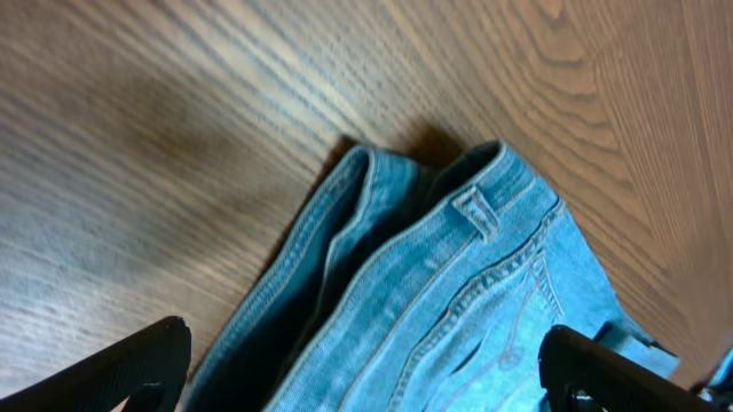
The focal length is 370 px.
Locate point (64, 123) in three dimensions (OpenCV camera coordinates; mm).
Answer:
(-100, -28, 121)

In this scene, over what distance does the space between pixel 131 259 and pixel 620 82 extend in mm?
304

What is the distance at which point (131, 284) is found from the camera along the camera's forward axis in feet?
0.489

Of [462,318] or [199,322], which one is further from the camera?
[462,318]

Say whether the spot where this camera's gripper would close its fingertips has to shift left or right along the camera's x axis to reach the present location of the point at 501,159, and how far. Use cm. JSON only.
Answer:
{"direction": "right", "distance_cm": 5.8}

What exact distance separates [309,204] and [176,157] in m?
0.058

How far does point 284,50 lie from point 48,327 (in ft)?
0.457

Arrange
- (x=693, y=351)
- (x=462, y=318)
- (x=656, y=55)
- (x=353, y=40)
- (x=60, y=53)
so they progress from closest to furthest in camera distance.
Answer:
1. (x=60, y=53)
2. (x=353, y=40)
3. (x=462, y=318)
4. (x=656, y=55)
5. (x=693, y=351)

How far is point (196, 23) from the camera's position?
0.128m

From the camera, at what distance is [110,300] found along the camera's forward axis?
0.484 feet

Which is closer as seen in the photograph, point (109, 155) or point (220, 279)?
point (109, 155)

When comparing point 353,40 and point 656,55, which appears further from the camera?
point 656,55

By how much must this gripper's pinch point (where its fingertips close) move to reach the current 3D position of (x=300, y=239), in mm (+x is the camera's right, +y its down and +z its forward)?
(-30, -19, 76)

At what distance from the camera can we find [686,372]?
612 mm

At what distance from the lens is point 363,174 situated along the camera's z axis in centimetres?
16.7

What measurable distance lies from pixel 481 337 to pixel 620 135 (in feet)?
0.599

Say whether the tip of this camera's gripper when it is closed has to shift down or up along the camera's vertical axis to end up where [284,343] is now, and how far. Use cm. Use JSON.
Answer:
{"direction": "down", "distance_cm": 3.6}

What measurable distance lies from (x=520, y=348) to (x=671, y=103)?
0.745 ft

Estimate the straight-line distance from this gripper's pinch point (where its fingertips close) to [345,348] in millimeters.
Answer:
81

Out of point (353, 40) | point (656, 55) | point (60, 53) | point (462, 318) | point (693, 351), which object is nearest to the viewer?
point (60, 53)

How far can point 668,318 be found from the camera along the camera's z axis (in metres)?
0.473

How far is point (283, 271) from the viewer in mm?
171

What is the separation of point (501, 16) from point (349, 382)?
0.195 meters

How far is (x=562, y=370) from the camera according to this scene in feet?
0.279

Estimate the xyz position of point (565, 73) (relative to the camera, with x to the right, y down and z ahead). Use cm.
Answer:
(11.9, -8.0, 22.2)

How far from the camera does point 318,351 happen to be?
0.162 metres

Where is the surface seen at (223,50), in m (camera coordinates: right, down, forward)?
(-0.052, -0.057, 0.135)
